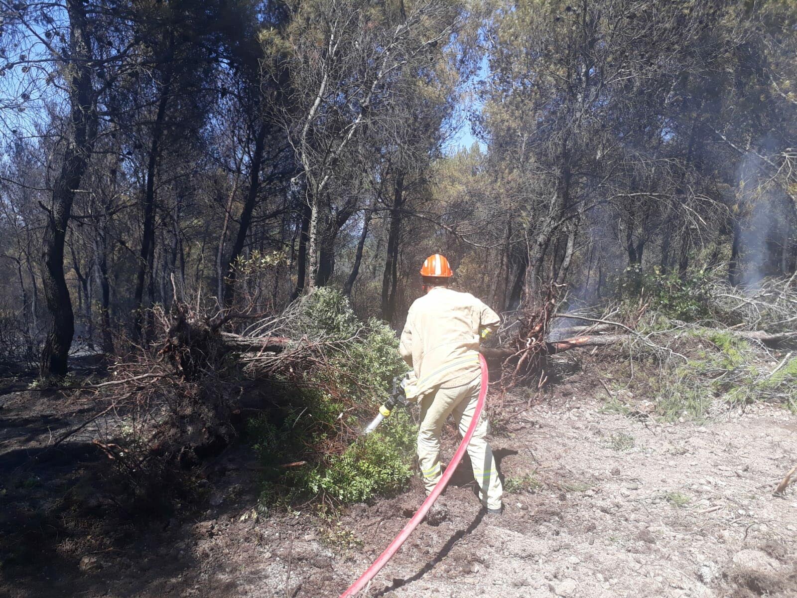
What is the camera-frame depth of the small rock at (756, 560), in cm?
347.7
